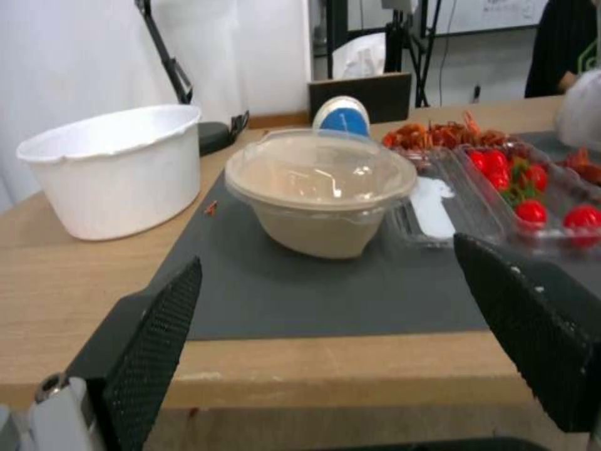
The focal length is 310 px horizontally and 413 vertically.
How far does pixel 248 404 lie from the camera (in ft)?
0.716

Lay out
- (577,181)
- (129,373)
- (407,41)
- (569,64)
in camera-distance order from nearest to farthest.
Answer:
(129,373), (577,181), (569,64), (407,41)

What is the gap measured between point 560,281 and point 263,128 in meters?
0.723

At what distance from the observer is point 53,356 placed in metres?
0.252

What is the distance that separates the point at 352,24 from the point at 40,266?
265.7 cm

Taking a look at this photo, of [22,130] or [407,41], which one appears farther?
[407,41]

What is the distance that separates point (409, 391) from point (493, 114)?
0.655m

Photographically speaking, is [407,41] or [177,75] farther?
[407,41]

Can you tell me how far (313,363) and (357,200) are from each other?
0.332 feet

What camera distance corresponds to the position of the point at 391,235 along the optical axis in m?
0.327

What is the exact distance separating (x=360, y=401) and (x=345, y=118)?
296 millimetres

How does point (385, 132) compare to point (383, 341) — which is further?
point (385, 132)

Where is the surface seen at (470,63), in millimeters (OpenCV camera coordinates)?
(1454, -1054, 2550)

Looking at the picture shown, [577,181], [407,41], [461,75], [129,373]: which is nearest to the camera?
[129,373]

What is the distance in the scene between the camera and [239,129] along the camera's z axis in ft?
2.377

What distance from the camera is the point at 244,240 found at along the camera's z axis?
0.356 m

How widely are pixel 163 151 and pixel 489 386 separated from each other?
0.373 m

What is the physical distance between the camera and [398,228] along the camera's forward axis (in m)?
0.309

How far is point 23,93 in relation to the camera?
0.796 metres

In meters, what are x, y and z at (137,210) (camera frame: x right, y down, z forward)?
(-0.204, -0.018, 0.383)

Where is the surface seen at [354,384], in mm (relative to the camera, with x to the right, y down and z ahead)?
(38, 79, 205)

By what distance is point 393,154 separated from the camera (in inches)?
12.42

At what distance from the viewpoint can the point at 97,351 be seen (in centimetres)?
7.6
